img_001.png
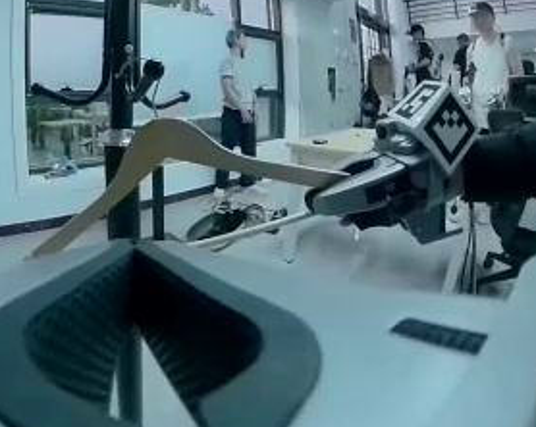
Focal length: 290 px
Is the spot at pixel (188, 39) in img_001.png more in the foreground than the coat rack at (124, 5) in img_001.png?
No.
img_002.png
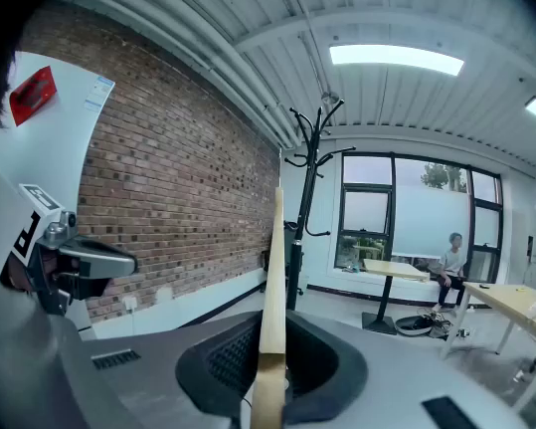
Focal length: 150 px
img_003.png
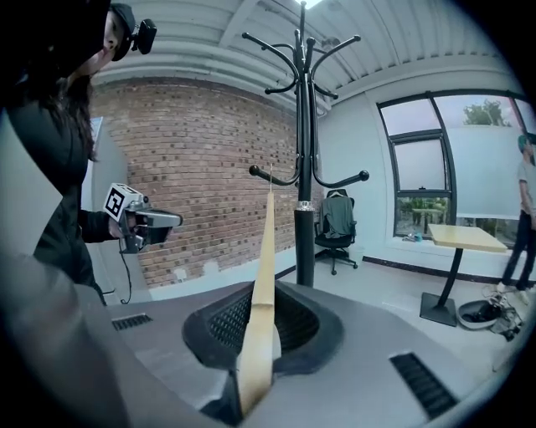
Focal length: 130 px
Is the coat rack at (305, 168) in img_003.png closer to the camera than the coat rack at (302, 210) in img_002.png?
Yes.
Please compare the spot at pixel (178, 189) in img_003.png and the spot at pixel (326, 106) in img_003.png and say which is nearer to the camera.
The spot at pixel (178, 189) in img_003.png.
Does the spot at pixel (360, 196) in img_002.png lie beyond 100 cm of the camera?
Yes.
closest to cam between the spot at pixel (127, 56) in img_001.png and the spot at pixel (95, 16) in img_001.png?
The spot at pixel (127, 56) in img_001.png.
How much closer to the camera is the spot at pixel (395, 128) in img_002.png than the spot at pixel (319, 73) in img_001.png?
237 cm.
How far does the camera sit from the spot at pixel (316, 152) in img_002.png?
Approximately 71 cm.
